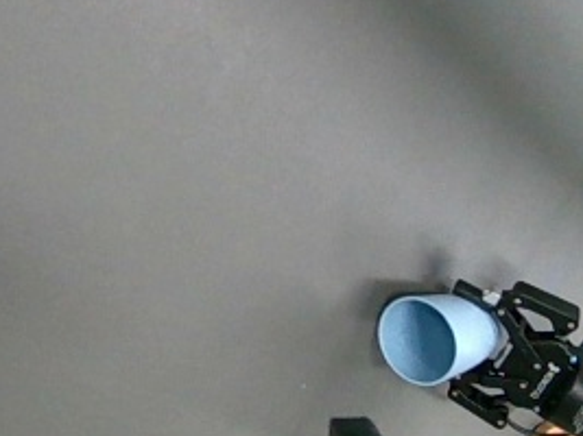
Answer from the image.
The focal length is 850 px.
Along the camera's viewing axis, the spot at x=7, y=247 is 21 inches out.
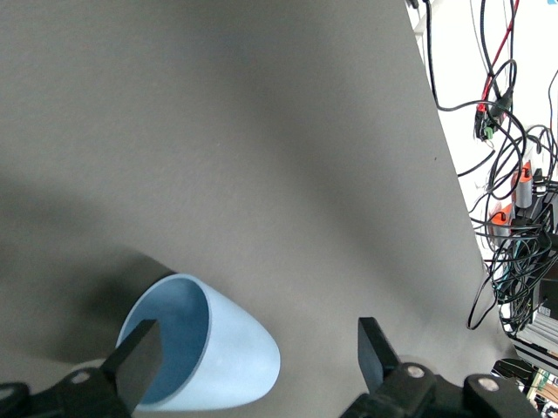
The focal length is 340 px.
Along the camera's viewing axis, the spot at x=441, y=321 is 25 inches out.
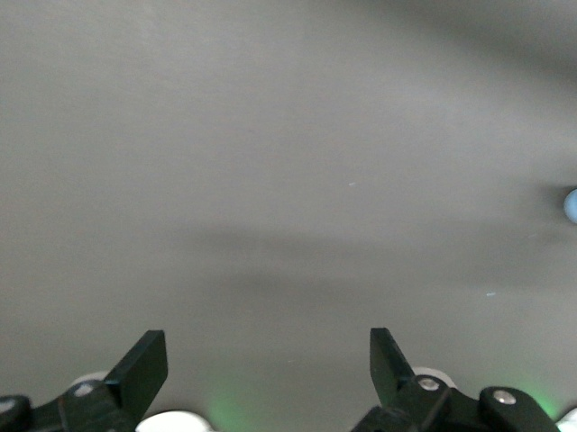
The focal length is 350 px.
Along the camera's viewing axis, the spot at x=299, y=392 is 27 inches out.
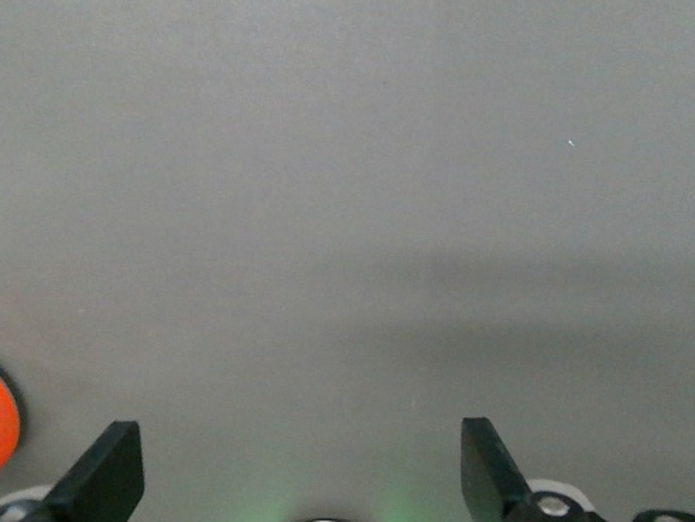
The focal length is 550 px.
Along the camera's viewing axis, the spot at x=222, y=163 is 22 inches out.
